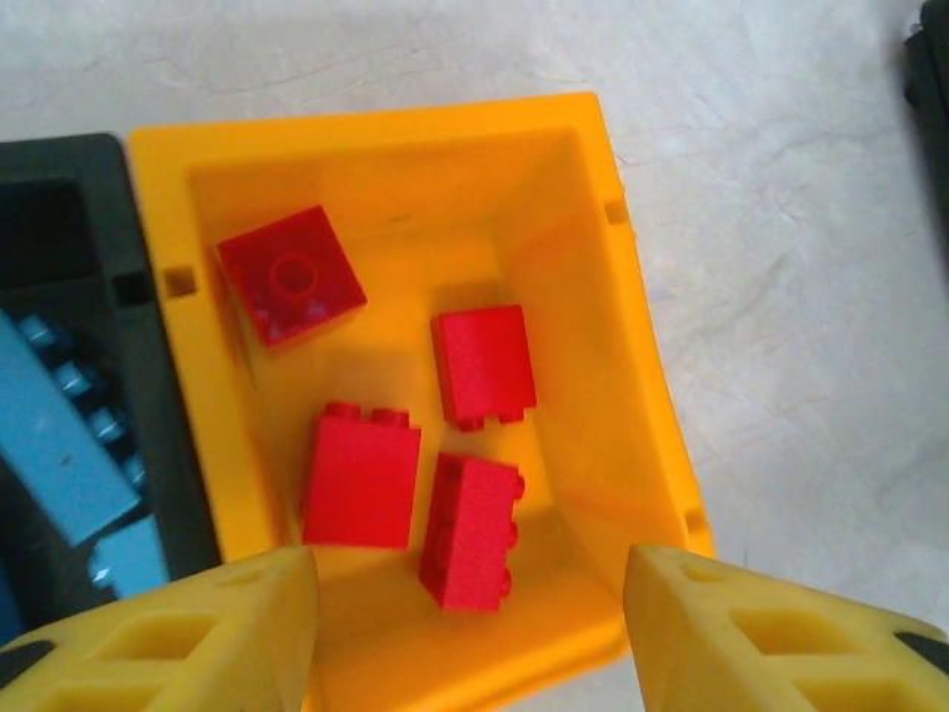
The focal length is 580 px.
Toward which side of the image, left or right, must the black bin @ x=89, y=163 move to be horizontally centred?
right
Which way along the image's horizontal axis does the black bin @ x=89, y=163 need to go to meet the yellow-orange bin @ x=371, y=125? Reply with left or right.
right
Approaching the yellow-orange bin @ x=371, y=125: gripper up or down in frame?
up
